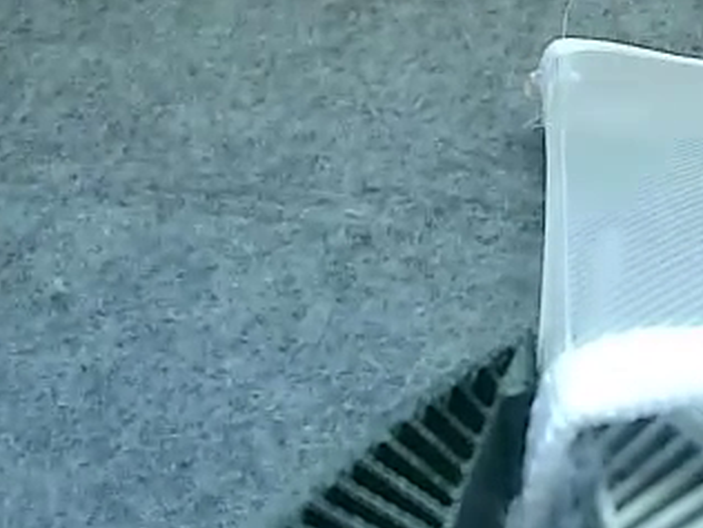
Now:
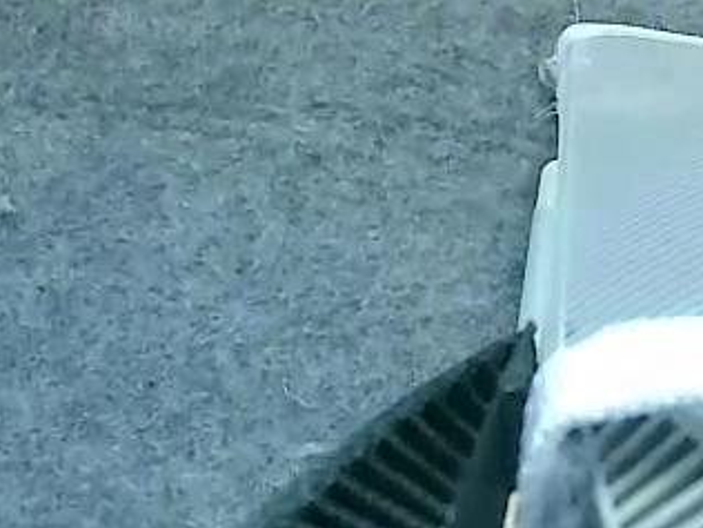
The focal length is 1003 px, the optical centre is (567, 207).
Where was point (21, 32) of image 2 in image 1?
[92, 129]
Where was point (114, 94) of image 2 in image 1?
[174, 183]
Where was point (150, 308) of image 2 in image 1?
[190, 387]
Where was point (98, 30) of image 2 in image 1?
[165, 125]
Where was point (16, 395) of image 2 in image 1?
[45, 476]
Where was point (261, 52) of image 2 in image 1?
[318, 143]
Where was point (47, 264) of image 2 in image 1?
[93, 343]
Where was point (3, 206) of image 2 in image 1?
[56, 287]
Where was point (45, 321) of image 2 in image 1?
[84, 401]
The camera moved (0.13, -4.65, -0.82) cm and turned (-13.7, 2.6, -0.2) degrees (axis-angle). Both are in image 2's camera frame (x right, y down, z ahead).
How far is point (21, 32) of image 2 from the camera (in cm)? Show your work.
In image 1: (92, 129)
Lens distortion: small
Corrected for the turn = (92, 129) rotated by (13.7, -2.6, 0.2) degrees = (10, -129)
Parallax in y = -129 - 32 = -161 px
Pixels from centre = -129 - 207 = -336 px
Depth = (focal length * move down - pixels from centre * move ahead) / parallax = (1003 * (-4.65) - (-336) * (-0.82)) / (-161) = (-4663.95 - 275.52) / (-161) = -4939.47 / (-161) = 30.7 cm
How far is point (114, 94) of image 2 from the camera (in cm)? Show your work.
In image 1: (174, 183)
Lens distortion: small
Corrected for the turn = (174, 183) rotated by (13.7, -2.6, 0.2) degrees = (106, -68)
Parallax in y = -68 - 94 = -162 px
Pixels from centre = -68 - 207 = -275 px
Depth = (focal length * move down - pixels from centre * move ahead) / parallax = (1003 * (-4.65) - (-275) * (-0.82)) / (-162) = (-4663.95 - 225.5) / (-162) = -4889.45 / (-162) = 30.2 cm
